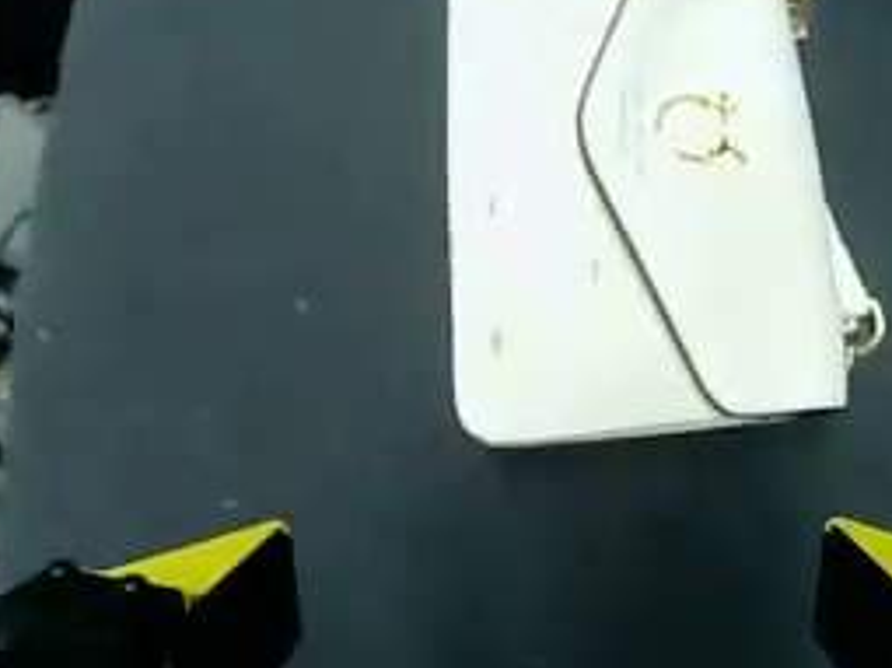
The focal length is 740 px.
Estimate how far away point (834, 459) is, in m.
0.270
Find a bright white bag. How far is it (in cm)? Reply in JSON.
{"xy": [652, 281], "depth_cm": 23.4}
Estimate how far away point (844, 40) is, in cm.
32.3
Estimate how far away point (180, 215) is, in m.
0.305
